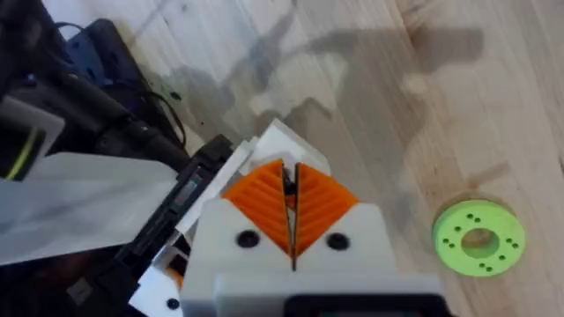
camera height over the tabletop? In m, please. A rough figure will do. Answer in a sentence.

It's 0.36 meters up.

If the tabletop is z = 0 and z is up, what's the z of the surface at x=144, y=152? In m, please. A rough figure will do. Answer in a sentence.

Its height is 0.17 meters.

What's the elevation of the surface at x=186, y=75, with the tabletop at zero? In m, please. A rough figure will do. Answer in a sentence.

It's 0.00 meters up.

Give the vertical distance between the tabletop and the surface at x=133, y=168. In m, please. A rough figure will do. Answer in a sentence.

It's 0.21 meters up.

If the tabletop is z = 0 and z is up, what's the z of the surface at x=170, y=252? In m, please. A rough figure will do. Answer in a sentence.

Its height is 0.16 meters.

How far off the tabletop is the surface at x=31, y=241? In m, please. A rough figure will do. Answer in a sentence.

It's 0.25 meters up.

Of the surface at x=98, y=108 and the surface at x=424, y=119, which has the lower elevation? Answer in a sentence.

It's the surface at x=424, y=119.

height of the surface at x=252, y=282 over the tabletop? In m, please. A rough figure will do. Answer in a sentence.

Its height is 0.29 meters.

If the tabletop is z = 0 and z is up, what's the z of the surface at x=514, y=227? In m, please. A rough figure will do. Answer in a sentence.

It's 0.02 meters up.

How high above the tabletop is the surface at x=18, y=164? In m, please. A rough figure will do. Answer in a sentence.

It's 0.28 meters up.

